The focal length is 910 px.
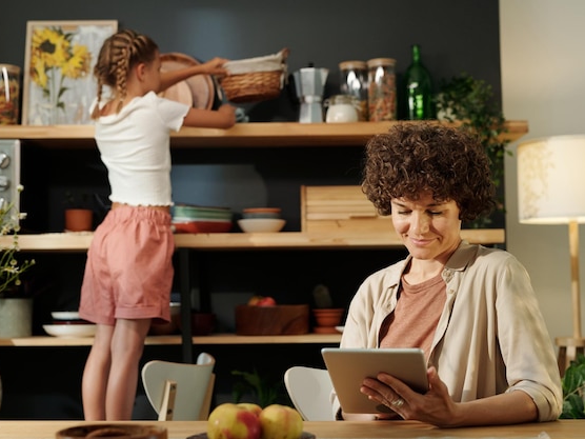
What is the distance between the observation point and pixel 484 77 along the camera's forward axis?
13.8 feet

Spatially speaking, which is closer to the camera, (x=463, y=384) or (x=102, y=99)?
(x=463, y=384)

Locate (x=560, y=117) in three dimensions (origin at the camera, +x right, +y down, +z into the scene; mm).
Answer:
(1267, -483, 4287)

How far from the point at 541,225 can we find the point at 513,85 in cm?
67

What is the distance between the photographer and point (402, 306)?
6.50 ft

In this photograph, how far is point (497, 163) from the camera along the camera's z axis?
3947 mm

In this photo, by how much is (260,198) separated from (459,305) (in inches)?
94.1

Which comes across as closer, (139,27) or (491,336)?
(491,336)

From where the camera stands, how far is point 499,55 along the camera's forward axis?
165 inches

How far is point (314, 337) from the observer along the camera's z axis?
12.2ft

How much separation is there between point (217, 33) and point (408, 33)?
894 mm

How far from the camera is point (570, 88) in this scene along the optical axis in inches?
169

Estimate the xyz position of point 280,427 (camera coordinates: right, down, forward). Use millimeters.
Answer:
(-16, 281, 1223)

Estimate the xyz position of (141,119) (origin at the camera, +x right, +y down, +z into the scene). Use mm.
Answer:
(-563, -372, 3384)

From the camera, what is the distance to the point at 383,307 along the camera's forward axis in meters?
1.99

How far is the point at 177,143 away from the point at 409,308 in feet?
7.55

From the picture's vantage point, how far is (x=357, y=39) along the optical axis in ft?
13.9

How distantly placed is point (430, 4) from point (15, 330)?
2370 millimetres

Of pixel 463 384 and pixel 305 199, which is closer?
pixel 463 384

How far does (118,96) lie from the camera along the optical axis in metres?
3.42

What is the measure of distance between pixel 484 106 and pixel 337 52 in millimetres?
786

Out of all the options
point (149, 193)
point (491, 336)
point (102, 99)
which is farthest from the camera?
point (102, 99)

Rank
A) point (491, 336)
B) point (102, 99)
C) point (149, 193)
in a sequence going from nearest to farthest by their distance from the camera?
point (491, 336)
point (149, 193)
point (102, 99)
